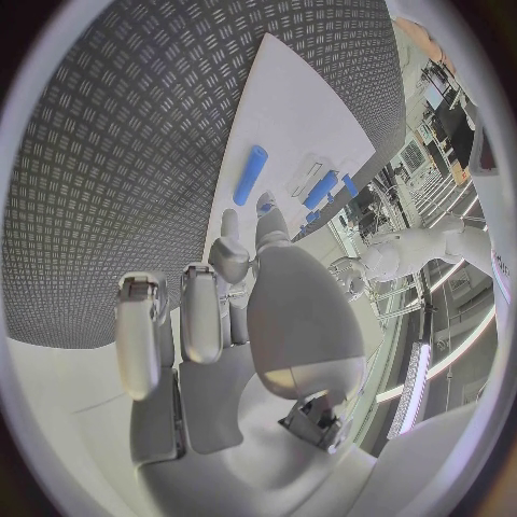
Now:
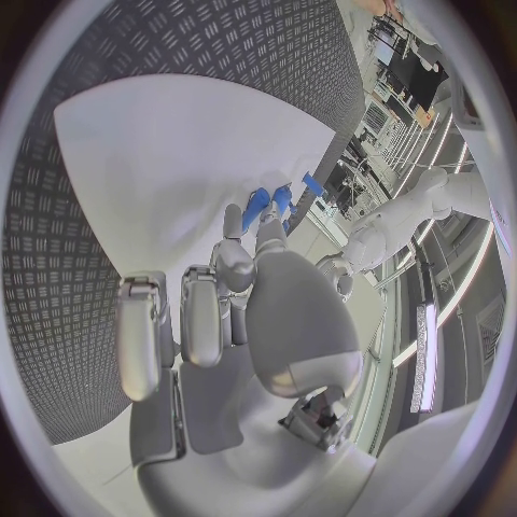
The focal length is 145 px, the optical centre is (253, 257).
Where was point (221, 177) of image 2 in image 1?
[304, 139]
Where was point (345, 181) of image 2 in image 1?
[371, 206]
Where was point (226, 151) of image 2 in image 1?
[313, 124]
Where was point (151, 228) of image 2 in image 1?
[259, 144]
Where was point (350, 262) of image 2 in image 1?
[366, 265]
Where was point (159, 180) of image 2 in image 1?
[281, 116]
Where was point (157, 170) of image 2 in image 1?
[283, 110]
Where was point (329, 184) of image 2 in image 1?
[355, 203]
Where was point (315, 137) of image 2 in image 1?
[357, 146]
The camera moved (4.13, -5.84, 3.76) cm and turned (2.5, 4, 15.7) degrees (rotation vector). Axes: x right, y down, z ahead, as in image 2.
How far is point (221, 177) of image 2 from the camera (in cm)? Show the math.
Match in image 1: (304, 139)
Lens distortion: too large to triangulate
Estimated depth ~ 10.2 cm
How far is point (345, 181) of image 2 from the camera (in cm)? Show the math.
Match in image 1: (371, 206)
Lens distortion: too large to triangulate
Estimated depth ~ 151.9 cm
